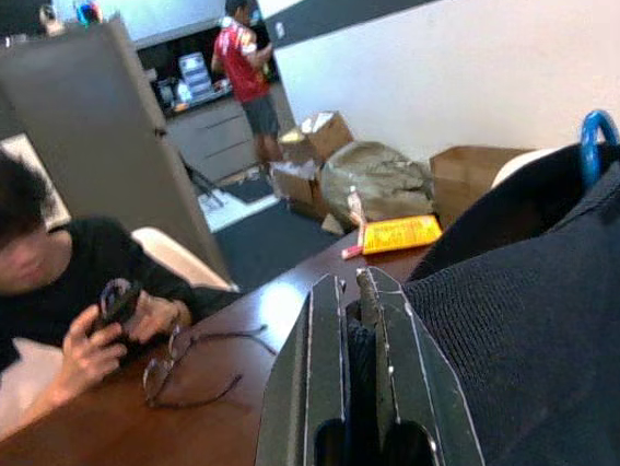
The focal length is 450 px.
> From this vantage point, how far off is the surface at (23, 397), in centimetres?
Roughly 75 cm.
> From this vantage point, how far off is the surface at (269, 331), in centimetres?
Roughly 65 cm.
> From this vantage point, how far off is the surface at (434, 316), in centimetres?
Roughly 10 cm.
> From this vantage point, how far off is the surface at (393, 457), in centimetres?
Roughly 7 cm.
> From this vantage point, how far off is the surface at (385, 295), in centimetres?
Roughly 9 cm.
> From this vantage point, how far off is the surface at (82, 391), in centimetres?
Roughly 65 cm.
